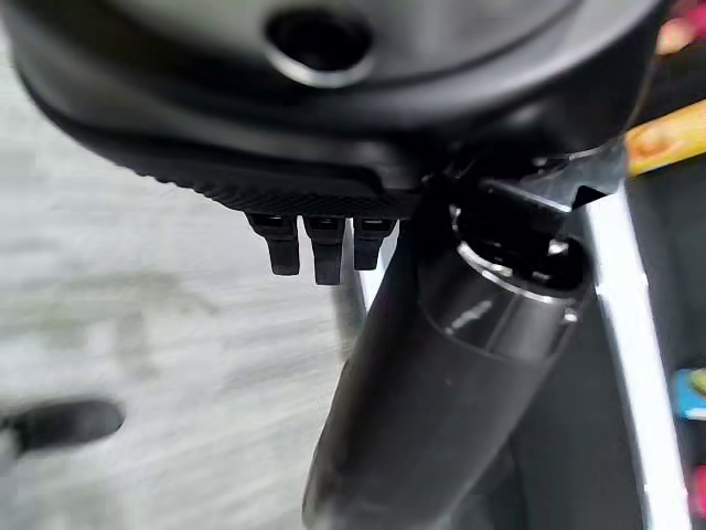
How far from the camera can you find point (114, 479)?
0.500 m

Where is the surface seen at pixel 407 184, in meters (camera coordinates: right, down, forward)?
(0.008, -0.018, 0.066)

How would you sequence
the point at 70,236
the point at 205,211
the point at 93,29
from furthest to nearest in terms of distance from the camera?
the point at 205,211
the point at 70,236
the point at 93,29

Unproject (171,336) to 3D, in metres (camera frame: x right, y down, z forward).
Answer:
(-0.335, 0.099, 0.569)

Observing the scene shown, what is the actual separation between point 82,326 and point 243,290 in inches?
9.58

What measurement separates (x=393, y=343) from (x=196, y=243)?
0.631 meters

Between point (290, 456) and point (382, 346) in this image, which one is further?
point (290, 456)

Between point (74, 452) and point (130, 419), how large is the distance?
76 millimetres

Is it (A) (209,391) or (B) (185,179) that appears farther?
(A) (209,391)

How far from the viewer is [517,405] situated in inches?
2.76

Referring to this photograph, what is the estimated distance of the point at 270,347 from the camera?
0.667 meters

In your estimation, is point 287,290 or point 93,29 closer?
point 93,29

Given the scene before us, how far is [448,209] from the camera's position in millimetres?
67

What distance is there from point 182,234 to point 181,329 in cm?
16.9

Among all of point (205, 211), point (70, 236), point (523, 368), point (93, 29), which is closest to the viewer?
point (93, 29)

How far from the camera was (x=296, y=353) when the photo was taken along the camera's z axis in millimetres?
698

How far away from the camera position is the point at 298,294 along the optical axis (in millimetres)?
720

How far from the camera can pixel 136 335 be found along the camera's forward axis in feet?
1.773

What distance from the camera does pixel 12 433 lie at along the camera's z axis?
0.441m

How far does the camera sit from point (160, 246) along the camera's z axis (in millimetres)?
578

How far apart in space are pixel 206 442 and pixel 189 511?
0.352 ft

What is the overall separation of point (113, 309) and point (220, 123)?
2.022 feet

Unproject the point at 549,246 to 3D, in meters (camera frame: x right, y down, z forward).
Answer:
(0.037, -0.006, 0.068)
